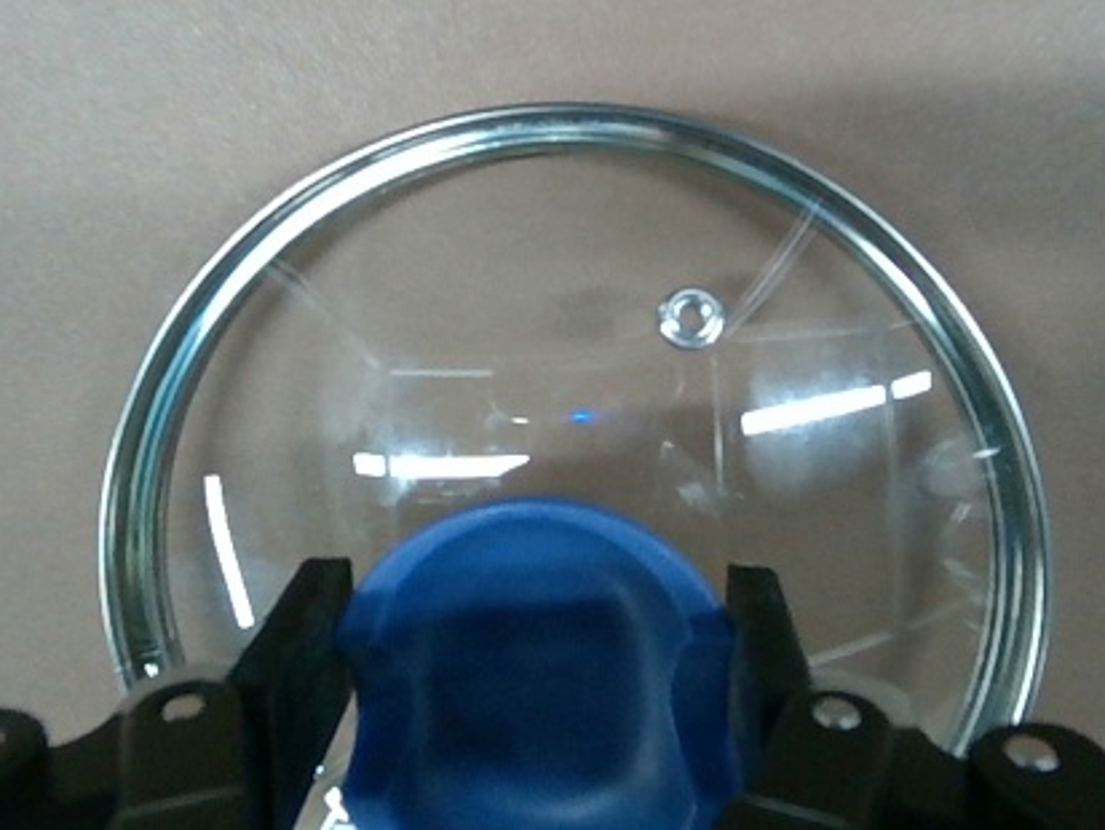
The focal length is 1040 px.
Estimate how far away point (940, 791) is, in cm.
10.9
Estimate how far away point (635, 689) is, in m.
0.152
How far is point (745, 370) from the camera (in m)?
0.195
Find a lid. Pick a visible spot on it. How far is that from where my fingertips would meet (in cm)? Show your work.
Where the fingertips would meet: at (537, 655), depth: about 16.4 cm
Lid: at (627, 311), depth: about 19.5 cm
Forward = object depth - fingertip depth = 19.5 - 16.4 = 3.1 cm
Right of the fingertips: about 1.5 cm
Down from the fingertips: about -5.3 cm
Distance = sqrt(forward^2 + right^2 + down^2) = sqrt(3.1^2 + 1.5^2 + (-5.3)^2) = 6.3 cm
